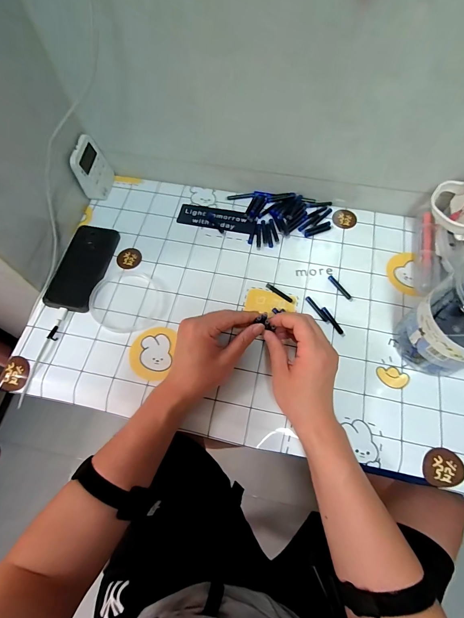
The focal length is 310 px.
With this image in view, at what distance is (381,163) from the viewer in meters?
0.504

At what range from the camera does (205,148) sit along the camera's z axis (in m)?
0.542

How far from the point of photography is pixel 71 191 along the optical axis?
53.8 cm

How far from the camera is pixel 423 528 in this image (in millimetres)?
500

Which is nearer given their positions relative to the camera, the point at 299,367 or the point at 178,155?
the point at 299,367

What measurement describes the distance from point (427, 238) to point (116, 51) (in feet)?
1.694

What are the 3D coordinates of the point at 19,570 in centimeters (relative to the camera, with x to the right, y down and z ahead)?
(-19.5, 24.1, 26.4)

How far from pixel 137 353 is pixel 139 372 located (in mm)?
28

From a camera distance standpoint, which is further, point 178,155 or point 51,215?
point 178,155

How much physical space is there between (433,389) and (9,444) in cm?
134.2

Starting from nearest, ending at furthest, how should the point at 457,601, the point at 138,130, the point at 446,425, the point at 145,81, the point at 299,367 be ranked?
the point at 299,367, the point at 446,425, the point at 145,81, the point at 138,130, the point at 457,601

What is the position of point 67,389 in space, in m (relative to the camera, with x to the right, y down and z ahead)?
(-0.228, 0.114, 0.423)

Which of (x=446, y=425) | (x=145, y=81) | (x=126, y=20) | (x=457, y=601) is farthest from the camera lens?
(x=457, y=601)

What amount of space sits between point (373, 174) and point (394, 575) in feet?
1.768

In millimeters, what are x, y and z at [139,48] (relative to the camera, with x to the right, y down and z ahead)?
(-122, -341, 445)

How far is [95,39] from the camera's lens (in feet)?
1.450

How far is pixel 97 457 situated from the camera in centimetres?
34.1

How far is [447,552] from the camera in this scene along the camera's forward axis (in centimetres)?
49.1

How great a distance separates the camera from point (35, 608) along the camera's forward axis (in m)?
0.249

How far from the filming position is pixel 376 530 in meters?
0.299

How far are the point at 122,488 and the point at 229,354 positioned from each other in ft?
0.620

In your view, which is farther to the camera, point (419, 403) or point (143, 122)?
point (143, 122)

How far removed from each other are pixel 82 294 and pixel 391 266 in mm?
482
